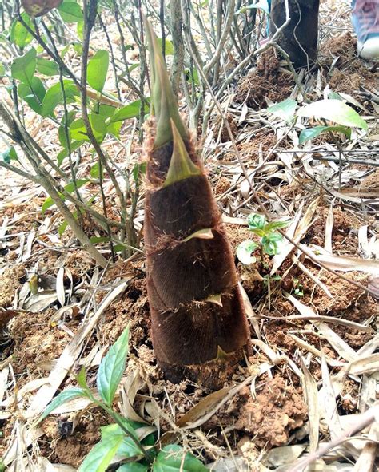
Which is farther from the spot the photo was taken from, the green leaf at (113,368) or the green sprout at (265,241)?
The green sprout.
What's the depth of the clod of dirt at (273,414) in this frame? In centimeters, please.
60.5 centimeters.
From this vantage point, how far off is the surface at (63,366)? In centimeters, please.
71.5 centimeters.
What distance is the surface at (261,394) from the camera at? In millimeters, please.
624 millimeters.
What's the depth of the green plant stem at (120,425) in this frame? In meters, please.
0.563 meters.
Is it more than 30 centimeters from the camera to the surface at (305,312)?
Yep.
